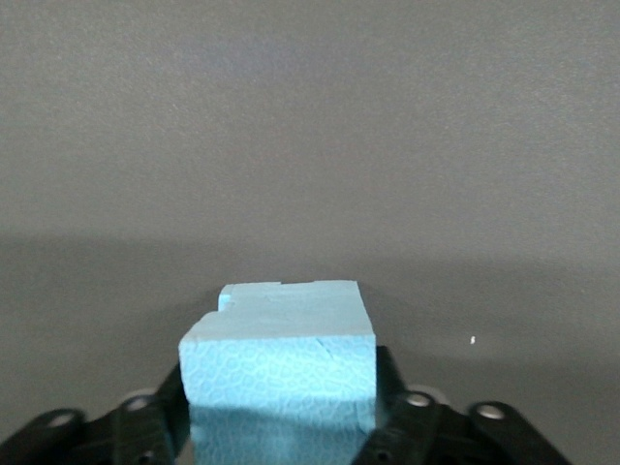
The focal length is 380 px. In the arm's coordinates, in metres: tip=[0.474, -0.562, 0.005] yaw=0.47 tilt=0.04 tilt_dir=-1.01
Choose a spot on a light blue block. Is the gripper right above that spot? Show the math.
Light blue block: pixel (278, 373)
Going straight down, the gripper lands at: (289, 378)
Error right in the image: about 0.000 m
Error up in the image: about 0.026 m
Image right, in the arm's axes = (cos(yaw), sin(yaw)) = (cos(0.47), sin(0.47)) = (0.892, 0.453)
Image up, in the arm's axes = (-sin(yaw), cos(yaw)) = (-0.453, 0.892)
Move = error right * image right + error up * image up = 0.000 * (0.892, 0.453) + 0.026 * (-0.453, 0.892) = (-0.012, 0.023) m
Goal = tip + move = (0.474, -0.562) + (-0.012, 0.023) = (0.462, -0.539) m
Distance to move = sqrt((-0.012)^2 + 0.023^2) = 0.026 m
Lined up (within 0.02 m)? 0.026 >= 0.02, so no
